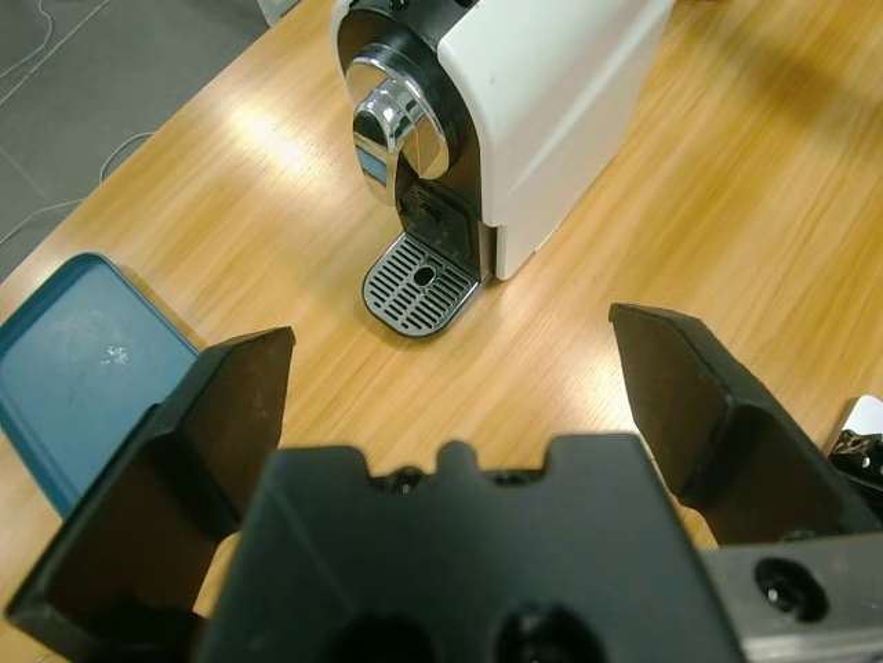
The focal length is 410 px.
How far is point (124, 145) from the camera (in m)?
1.454
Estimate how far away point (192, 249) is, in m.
0.401
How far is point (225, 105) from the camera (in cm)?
45.0
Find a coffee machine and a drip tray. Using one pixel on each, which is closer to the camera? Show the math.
Coffee machine: at (491, 104), depth ≈ 17.4 cm
Drip tray: at (415, 290), depth ≈ 34.1 cm
Depths: 17.4 < 34.1
Answer: coffee machine
